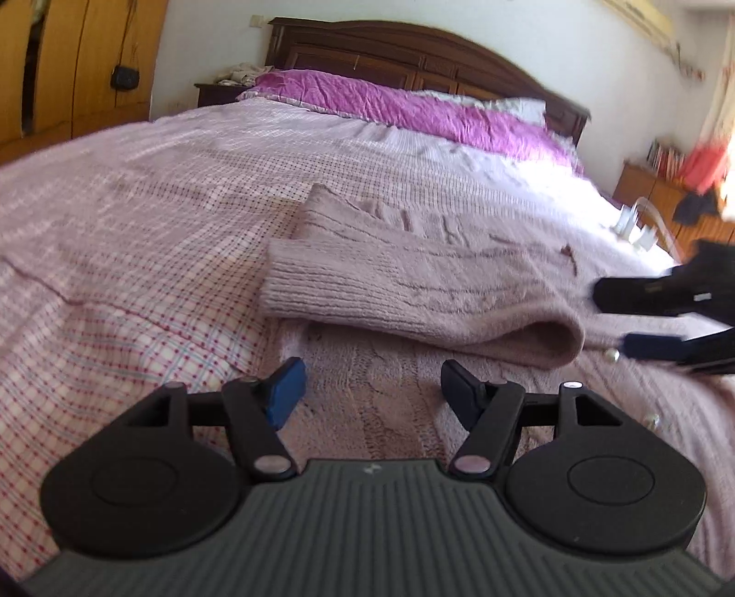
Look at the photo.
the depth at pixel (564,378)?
That's 19 cm.

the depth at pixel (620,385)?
That's 19 cm.

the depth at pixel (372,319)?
That's 17 cm.

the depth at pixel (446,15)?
That's 162 cm.

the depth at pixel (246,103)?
That's 109 cm.

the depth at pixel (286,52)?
That's 174 cm.

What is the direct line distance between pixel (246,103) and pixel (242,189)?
Around 101 cm.

